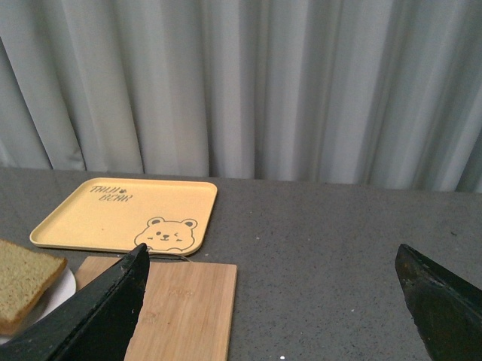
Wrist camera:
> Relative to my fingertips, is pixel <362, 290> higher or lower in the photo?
Pixel <362, 290> is lower in the photo.
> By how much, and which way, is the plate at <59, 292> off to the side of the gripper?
For the plate at <59, 292>: 10 in left.
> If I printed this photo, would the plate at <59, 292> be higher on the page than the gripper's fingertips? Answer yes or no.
No.
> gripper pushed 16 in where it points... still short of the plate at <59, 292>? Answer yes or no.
No.
